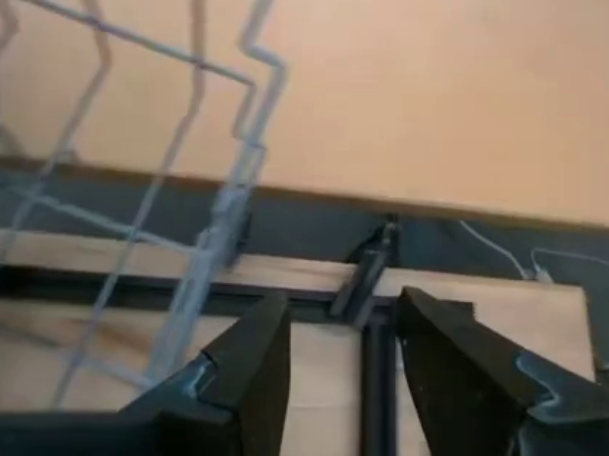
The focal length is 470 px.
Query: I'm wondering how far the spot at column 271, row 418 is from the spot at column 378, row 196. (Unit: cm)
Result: 29.1
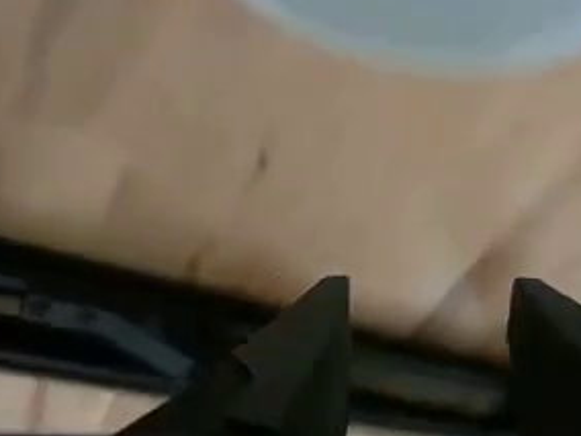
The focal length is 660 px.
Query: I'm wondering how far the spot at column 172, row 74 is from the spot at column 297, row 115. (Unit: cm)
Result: 4.7
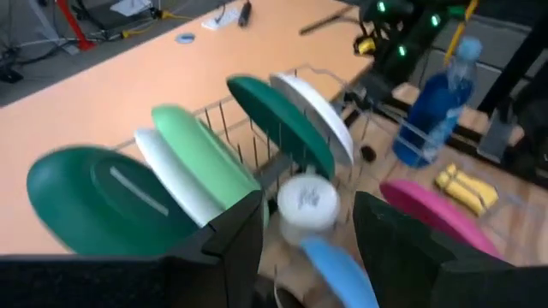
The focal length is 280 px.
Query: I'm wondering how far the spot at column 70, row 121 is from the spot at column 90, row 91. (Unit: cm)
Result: 12.0
